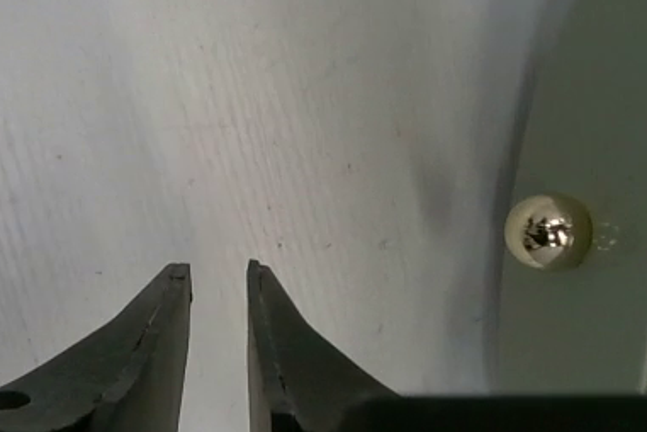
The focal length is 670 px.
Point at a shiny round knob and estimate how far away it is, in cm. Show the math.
Pixel: (547, 228)
Edges: (548, 194), (548, 269)
Size in the image = 269 - 194 = 75 px
Actual size: about 2.1 cm
Distance = focal length * actual size / size in the image = 670 * 2.1 / 75 = 18.8 cm
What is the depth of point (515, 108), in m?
0.239
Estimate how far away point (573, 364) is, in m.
0.184
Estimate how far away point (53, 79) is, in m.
0.214
